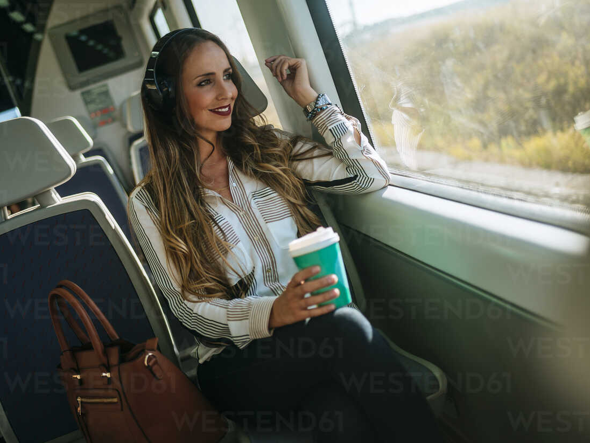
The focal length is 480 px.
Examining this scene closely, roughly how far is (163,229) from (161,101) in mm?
383

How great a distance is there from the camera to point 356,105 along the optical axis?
163cm

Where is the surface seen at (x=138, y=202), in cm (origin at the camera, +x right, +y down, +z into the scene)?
(-43, -5, 130)

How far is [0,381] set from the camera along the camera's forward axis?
4.38 feet

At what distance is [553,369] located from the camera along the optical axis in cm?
95

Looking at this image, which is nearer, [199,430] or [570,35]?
[570,35]

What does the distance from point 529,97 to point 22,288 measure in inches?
54.0

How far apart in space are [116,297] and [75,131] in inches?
65.0

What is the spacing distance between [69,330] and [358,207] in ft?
3.09

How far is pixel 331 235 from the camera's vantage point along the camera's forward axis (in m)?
0.90

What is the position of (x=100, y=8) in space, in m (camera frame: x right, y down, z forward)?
(-1.91, -2.09, 4.68)

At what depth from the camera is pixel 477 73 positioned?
106cm

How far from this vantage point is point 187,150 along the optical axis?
4.74 ft

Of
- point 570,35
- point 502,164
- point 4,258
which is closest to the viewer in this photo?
point 570,35

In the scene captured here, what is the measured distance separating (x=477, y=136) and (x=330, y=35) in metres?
0.69

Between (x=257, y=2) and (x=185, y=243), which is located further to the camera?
(x=257, y=2)

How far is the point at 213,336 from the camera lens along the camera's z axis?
117 cm

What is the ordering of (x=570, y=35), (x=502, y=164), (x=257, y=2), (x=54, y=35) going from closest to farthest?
(x=570, y=35), (x=502, y=164), (x=257, y=2), (x=54, y=35)

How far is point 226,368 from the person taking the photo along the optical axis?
44.9 inches

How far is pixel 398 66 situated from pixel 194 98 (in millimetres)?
590

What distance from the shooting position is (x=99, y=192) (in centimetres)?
269

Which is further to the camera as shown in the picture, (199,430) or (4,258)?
(4,258)

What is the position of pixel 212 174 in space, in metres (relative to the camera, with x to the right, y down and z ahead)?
(-0.25, -0.14, 1.46)
